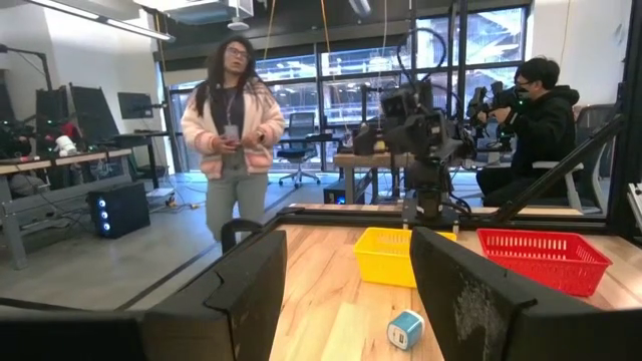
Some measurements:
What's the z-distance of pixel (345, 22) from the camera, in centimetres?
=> 420.8 centimetres.
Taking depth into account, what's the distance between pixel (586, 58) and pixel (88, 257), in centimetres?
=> 508.8 centimetres.
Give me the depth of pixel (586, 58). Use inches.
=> 128.7 inches.
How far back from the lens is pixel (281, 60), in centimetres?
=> 455.1 centimetres.
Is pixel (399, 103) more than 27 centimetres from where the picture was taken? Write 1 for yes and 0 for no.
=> 1
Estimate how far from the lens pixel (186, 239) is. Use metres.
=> 3.085 metres.
